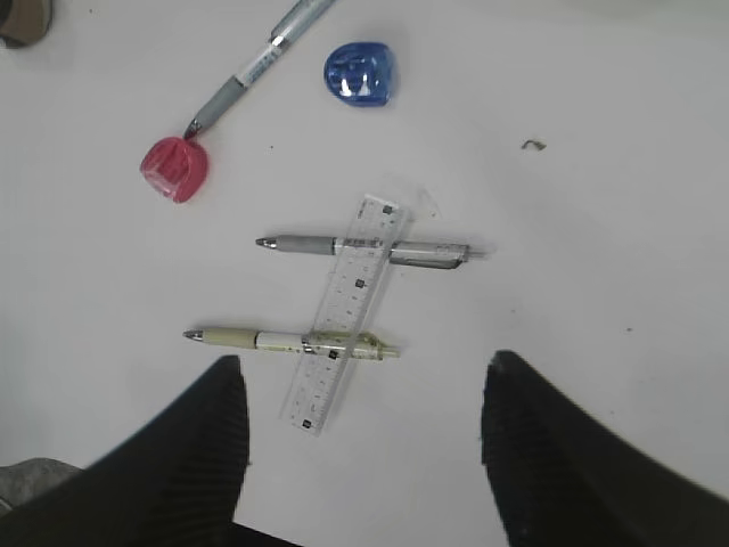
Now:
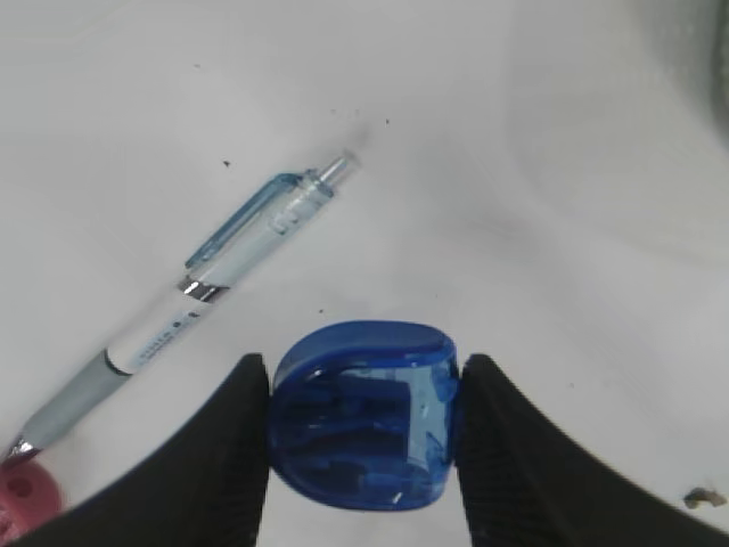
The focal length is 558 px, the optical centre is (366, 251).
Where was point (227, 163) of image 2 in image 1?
out of view
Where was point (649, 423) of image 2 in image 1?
[499, 106]
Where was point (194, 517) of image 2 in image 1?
on the gripper
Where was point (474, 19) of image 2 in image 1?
out of view
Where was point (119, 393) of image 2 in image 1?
[241, 101]
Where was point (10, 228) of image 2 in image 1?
[199, 23]
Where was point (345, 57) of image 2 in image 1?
out of view
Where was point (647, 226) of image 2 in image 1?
out of view
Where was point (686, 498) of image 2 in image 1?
[521, 150]
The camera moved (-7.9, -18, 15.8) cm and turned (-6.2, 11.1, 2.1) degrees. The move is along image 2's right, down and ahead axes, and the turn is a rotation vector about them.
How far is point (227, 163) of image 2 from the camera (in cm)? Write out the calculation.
In image 1: out of view, so can't triangulate
Depth ~ 16.7 cm
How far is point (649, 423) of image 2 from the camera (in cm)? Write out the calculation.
In image 1: (499, 106)
Lens distortion: small
Without the rotation = (499, 106) rotated by (6.2, -11.1, -2.1) degrees = (385, 41)
Parallax in y = 41 - 423 = -382 px
Pixels from centre = 41 - 251 = -210 px
Depth = (focal length * move down - pixels from centre * move ahead) / parallax = (558 * (-18) - (-210) * 15.8) / (-382) = (-10044 - (-3318)) / (-382) = -6726 / (-382) = 17.6 cm
